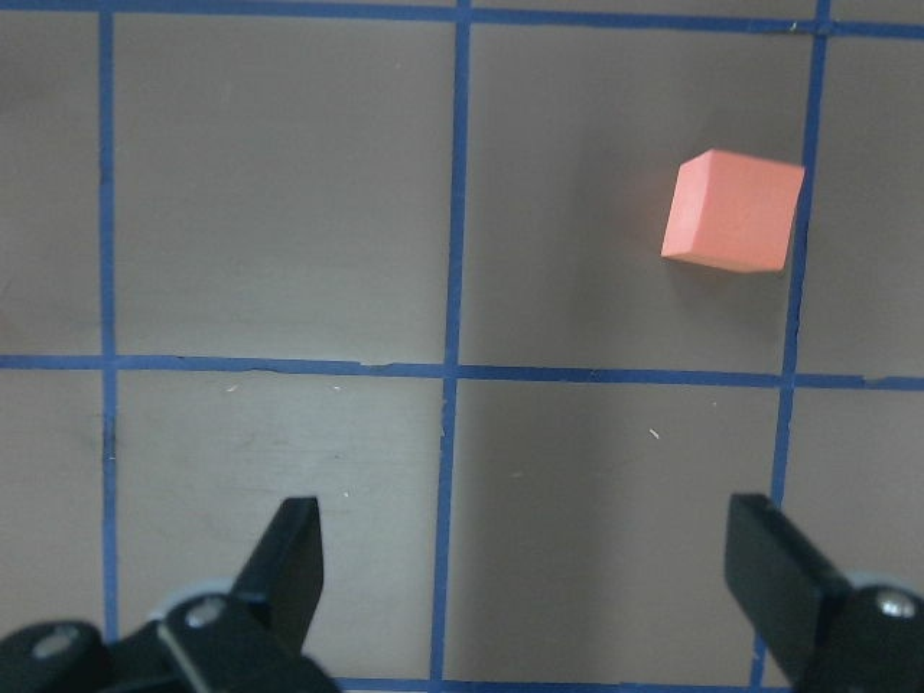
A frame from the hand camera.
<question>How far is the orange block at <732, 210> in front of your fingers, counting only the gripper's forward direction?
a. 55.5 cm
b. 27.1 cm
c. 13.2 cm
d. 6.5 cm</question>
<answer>b</answer>
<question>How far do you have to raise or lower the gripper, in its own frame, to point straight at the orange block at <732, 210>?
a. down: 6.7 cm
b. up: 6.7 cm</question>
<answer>b</answer>
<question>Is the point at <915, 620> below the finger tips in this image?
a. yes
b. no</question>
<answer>a</answer>
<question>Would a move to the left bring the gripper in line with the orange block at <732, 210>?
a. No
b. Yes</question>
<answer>a</answer>
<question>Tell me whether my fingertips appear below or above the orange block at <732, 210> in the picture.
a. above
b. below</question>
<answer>b</answer>
